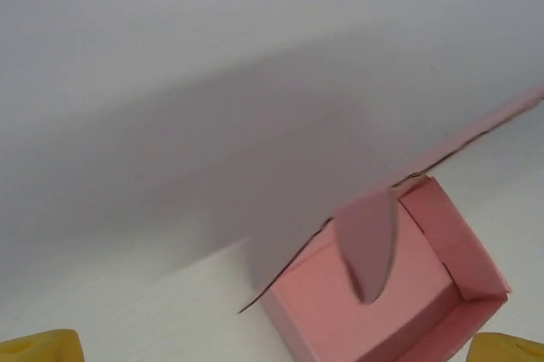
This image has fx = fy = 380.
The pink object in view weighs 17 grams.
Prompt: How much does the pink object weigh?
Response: The pink object weighs 17 grams.

Prompt: Right or left: which way to slide the gripper toward the tray located at <387, 334>?
Response: Right

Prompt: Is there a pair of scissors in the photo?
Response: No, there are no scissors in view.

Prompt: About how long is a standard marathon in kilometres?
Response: About 42 kilometres

Prompt: What advance is still needed to bring the fingertips level with the tray located at <387, 334>?
Response: 0.142 m

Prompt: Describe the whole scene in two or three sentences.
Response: An open pink cardboard box with its lid raised sits on a plain white surface, towards the lower right. A soft grey shadow falls across the surface beside it. Yellow gripper tips show at the two bottom corners.

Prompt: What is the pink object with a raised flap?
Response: It is an open cardboard box.

